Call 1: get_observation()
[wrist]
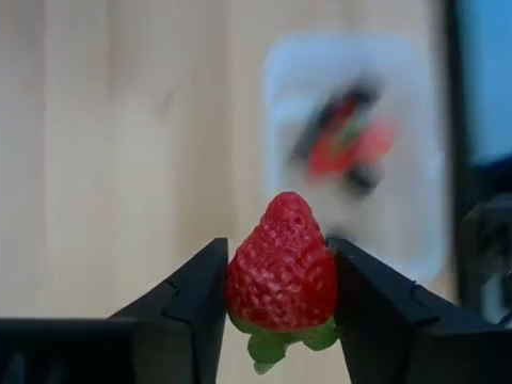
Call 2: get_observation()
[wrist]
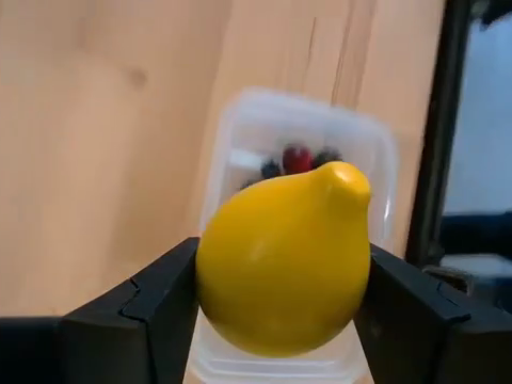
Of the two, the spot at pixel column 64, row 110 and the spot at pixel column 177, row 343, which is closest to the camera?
the spot at pixel column 177, row 343

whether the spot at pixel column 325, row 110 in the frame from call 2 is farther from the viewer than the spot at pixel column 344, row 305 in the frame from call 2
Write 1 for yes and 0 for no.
1

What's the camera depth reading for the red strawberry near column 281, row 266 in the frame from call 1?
8.2 cm

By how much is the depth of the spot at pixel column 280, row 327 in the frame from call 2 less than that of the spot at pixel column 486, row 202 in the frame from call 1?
21.8 cm

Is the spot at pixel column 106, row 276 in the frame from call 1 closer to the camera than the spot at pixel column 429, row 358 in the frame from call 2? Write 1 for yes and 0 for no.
0

